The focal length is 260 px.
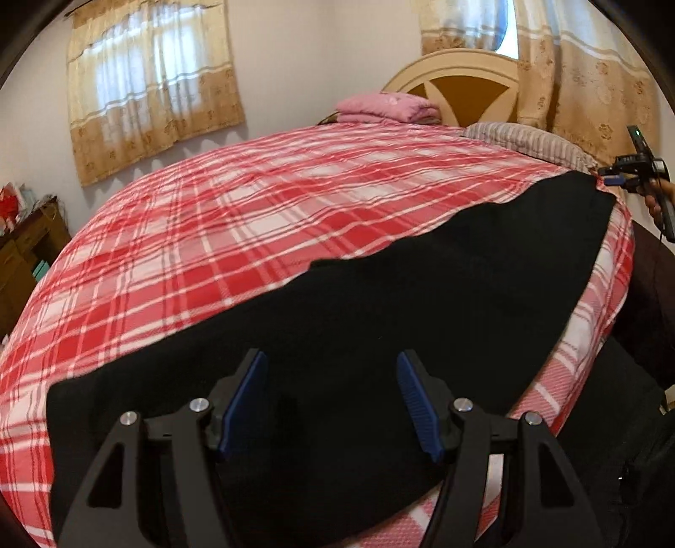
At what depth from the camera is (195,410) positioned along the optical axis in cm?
6.8

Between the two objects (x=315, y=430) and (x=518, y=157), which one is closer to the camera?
(x=315, y=430)

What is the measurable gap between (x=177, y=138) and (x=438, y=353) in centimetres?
212.2

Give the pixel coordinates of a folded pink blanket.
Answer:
(388,108)

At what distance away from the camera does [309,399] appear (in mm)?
121

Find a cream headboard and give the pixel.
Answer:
(456, 80)

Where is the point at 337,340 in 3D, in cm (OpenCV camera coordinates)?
(0.4, 3.0, 14.6)

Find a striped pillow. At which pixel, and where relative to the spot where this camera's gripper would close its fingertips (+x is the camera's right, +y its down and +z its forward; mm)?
(523, 139), offset (736, -600, 519)

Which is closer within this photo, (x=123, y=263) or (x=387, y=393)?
(x=387, y=393)

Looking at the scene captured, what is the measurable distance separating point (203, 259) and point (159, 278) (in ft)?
0.173

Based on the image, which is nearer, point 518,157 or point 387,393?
point 387,393

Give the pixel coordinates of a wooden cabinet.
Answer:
(25,257)

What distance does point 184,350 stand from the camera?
0.457 ft

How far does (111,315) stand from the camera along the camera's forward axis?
0.608ft

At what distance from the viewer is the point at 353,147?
2.057 ft

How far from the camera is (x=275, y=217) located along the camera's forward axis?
309 mm

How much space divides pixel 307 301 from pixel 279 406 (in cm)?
7.0

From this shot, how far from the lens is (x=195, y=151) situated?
1663mm

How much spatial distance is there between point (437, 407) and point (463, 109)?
1602 mm

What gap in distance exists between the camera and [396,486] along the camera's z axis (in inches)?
3.45

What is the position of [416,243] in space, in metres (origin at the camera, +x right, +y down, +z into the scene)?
(0.072, -0.038, 0.207)
